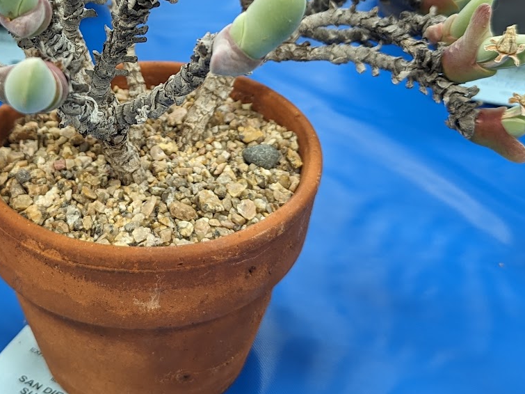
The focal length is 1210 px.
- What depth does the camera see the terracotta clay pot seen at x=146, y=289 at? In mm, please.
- About 362 mm
